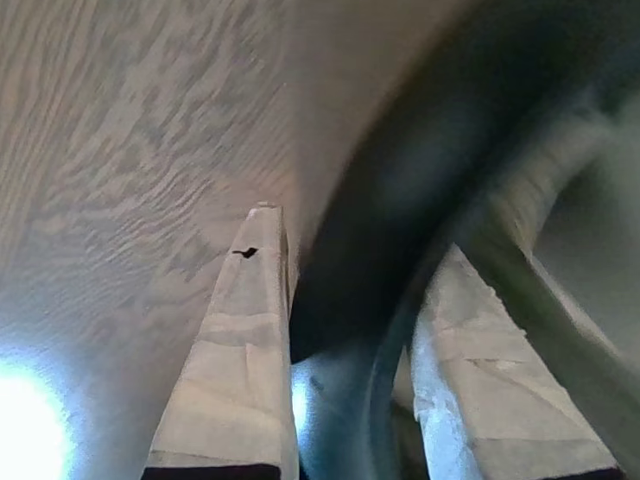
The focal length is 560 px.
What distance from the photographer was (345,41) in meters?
0.441

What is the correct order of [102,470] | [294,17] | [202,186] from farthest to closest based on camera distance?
[102,470] > [202,186] > [294,17]

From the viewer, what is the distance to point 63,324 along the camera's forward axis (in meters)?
0.636

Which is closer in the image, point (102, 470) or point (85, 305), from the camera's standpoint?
point (85, 305)

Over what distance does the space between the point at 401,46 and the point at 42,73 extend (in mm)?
305

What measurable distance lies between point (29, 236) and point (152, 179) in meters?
0.164

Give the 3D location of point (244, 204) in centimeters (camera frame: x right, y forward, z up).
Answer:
(-7.2, 52.6, 3.4)

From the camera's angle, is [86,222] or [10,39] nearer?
[10,39]

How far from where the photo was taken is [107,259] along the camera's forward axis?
57.9 centimetres

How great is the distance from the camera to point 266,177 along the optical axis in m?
0.512

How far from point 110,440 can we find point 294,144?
520 mm

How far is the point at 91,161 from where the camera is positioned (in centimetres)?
51.7

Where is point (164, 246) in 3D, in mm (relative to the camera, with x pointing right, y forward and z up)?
(-159, 562, -7)

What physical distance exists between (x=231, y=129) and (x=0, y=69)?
20.9 centimetres

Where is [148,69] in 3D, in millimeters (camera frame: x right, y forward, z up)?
(-145, 465, 144)

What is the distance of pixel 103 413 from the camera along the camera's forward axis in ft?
2.367

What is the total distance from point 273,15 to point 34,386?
565 millimetres

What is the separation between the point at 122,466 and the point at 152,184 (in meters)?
0.476

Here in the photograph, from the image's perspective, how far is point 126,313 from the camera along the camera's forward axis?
2.029 ft

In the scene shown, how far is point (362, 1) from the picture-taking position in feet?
1.392

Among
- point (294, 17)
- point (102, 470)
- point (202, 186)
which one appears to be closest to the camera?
point (294, 17)

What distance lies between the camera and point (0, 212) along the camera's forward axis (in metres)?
0.557

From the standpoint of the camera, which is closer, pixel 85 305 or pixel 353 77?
pixel 353 77
